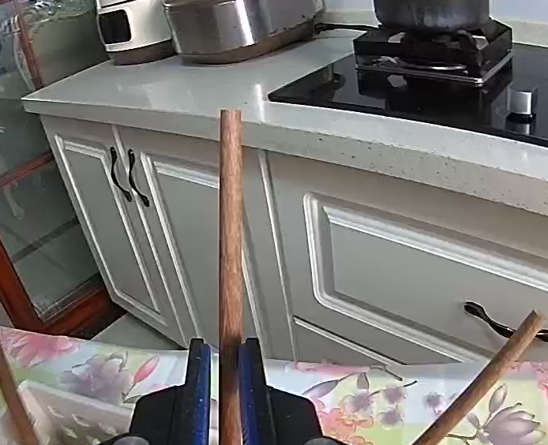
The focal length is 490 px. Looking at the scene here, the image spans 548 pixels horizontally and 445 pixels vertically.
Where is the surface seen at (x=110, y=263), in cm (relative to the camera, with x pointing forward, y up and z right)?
(130.2, -11.5, -45.2)

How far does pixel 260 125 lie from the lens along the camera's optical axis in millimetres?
623

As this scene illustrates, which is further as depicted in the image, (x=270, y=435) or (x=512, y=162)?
(x=512, y=162)

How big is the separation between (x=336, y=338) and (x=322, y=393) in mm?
443

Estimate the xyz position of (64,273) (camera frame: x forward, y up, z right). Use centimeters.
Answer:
(152.7, -17.0, -70.2)

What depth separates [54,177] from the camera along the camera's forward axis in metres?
1.418

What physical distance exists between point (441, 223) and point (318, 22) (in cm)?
65.1

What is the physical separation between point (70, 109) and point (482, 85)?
2.599 ft

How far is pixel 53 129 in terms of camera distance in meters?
1.117

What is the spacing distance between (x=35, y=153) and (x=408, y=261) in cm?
118.9

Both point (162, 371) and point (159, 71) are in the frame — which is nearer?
point (162, 371)

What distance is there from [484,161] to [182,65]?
737 millimetres

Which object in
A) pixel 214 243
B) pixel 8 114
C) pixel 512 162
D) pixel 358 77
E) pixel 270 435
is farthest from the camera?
pixel 8 114

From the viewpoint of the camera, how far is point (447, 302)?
0.598 m

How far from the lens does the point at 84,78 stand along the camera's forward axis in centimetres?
112.5

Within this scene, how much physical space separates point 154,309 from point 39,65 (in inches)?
31.56

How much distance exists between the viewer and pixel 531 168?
42.7cm

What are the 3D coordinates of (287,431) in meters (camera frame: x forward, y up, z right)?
(0.090, -0.041, 0.003)

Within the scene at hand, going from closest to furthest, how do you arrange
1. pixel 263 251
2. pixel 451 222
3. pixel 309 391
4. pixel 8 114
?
pixel 309 391 → pixel 451 222 → pixel 263 251 → pixel 8 114

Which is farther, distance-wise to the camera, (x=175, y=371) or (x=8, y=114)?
(x=8, y=114)

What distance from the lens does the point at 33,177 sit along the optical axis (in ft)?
4.464

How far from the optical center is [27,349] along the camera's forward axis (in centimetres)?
44.1

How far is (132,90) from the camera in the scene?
0.898 meters
